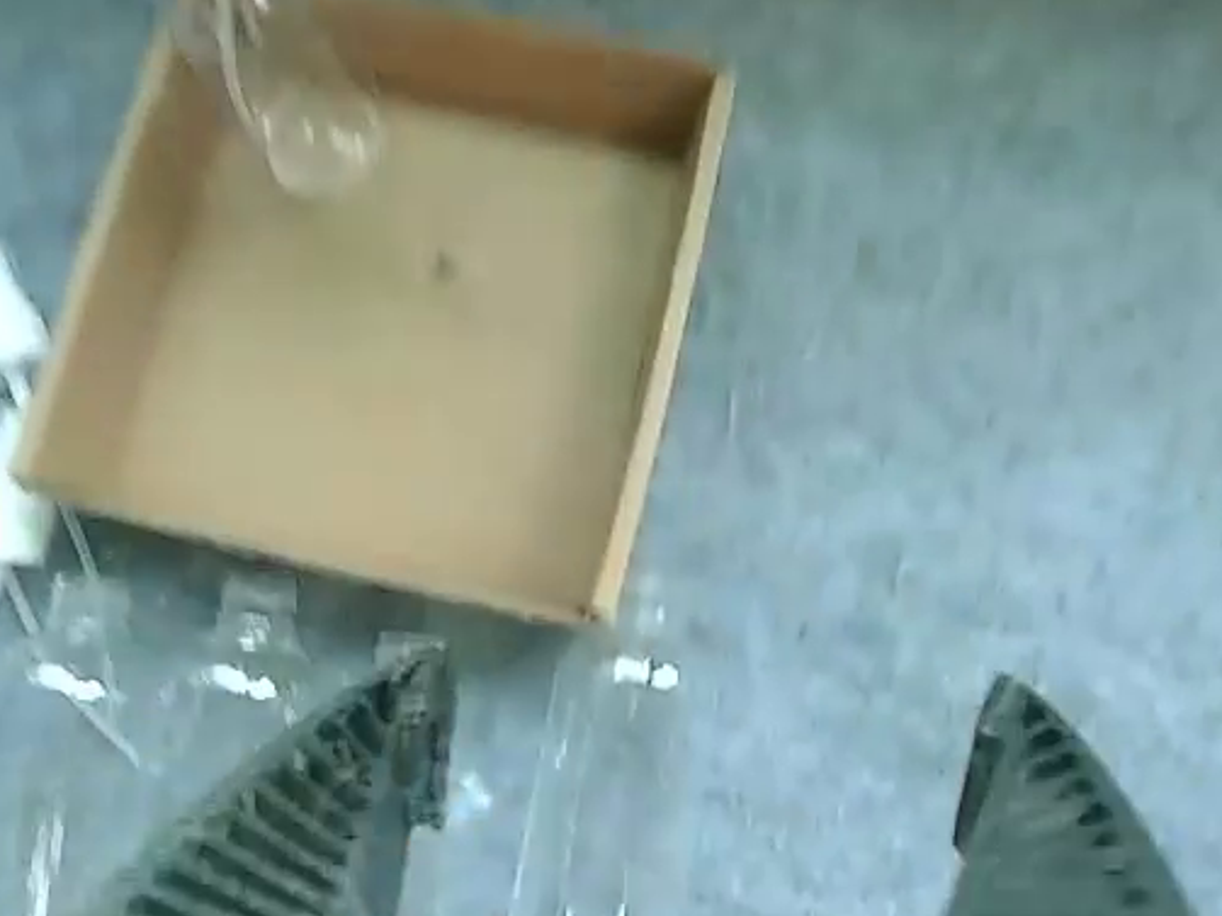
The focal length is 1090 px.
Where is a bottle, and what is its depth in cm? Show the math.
Position in the image: (249, 27)
Opposite edges: (203, 67), (309, 8)
Size in the image = sqrt((309 - 203)^2 + (67 - 8)^2) = 121 px
True size ≈ 2.9 cm
Distance = focal length * true size / size in the image = 1090 * 2.9 / 121 = 26.1 cm
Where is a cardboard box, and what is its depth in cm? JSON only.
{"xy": [406, 380], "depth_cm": 30.9}
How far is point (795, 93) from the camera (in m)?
0.324
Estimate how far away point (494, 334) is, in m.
0.311
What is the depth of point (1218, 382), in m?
0.302
